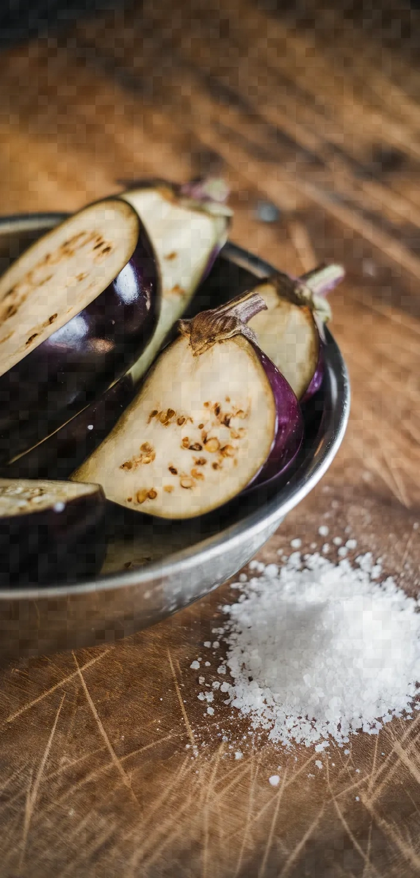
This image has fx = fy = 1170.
The z-distance from the camera to the eggplant stem at (223, 322) is 21 inches.
Straight-line distance, the eggplant stem at (223, 322) to the eggplant at (200, 420): 2 inches.
Between the spot at pixel (411, 702) and the spot at pixel (15, 677), the distance is 7 inches.
Along the camera's viewing axis, the spot at pixel (148, 447) is 21 inches out.
The Euclidean distance from the spot at pixel (30, 521) to the spot at pixel (148, 447) measures 3 inches.
The spot at pixel (15, 677) appears at a camera distance of 21 inches.
The distance from the camera to the spot at pixel (411, 702) is 22 inches.
